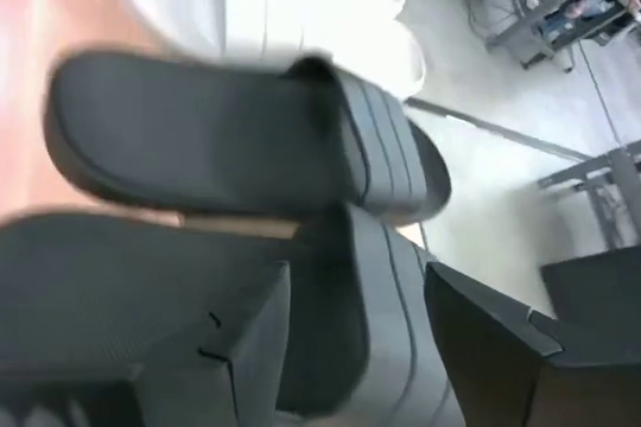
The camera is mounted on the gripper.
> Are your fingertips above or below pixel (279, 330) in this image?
Above
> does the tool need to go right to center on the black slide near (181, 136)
No
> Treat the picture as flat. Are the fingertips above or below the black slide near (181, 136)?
Below
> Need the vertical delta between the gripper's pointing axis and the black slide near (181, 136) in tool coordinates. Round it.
Up by 2 cm
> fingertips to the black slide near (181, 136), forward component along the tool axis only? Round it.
About 10 cm
